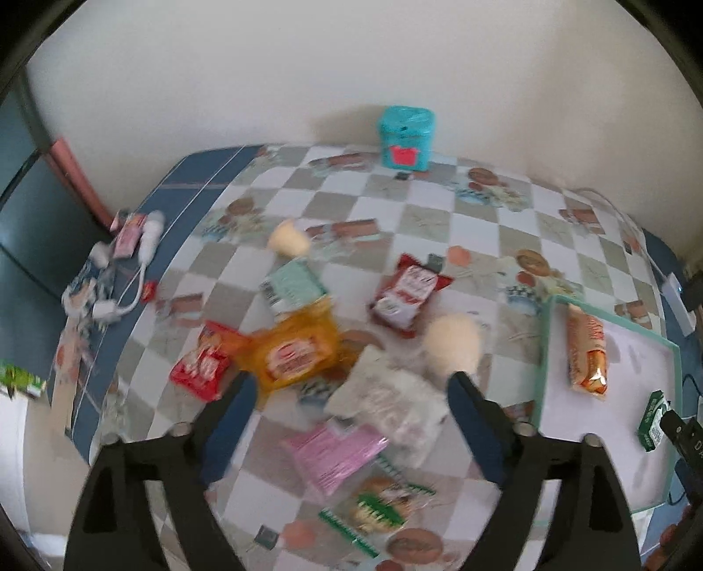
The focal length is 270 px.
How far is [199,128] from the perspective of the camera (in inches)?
18.89

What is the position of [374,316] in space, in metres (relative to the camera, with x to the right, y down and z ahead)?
(0.024, 0.015, 0.273)

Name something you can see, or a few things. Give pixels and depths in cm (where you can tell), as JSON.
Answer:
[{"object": "white packet", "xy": [391, 406], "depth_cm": 18.2}, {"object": "red packet", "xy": [407, 297], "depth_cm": 25.2}, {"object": "yellow packet", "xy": [295, 354], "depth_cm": 21.7}, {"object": "pink packet", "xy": [336, 450], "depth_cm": 18.3}, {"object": "orange packet", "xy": [587, 349]}, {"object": "teal box", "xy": [407, 139], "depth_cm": 32.9}]

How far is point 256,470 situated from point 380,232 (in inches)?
11.82

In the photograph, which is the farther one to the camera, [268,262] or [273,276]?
[268,262]

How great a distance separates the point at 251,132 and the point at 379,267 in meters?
0.445

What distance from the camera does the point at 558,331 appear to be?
0.764ft

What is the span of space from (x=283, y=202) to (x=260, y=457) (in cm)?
33.9

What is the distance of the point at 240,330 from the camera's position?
0.926ft

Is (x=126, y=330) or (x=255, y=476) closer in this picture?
(x=255, y=476)

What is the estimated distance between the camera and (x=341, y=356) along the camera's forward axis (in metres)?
0.239

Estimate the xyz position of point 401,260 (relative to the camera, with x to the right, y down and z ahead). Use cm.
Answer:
(5.3, -4.3, 27.2)

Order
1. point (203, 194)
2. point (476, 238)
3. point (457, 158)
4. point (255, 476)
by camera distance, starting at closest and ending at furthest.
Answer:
1. point (255, 476)
2. point (476, 238)
3. point (457, 158)
4. point (203, 194)

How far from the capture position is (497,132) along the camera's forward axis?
0.330m

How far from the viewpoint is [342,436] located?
0.614 feet

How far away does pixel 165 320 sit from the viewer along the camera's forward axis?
300 mm

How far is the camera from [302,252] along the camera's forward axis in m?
0.305

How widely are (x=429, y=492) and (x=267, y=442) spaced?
154 millimetres
